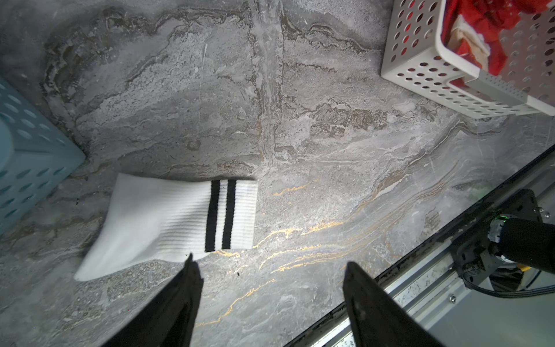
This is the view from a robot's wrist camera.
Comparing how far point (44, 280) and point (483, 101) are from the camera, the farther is point (483, 101).
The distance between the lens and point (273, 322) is 23.3 centimetres.
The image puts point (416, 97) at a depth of 28.7 centimetres.
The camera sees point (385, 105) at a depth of 27.4 centimetres.
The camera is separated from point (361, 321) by 8.1 centimetres.
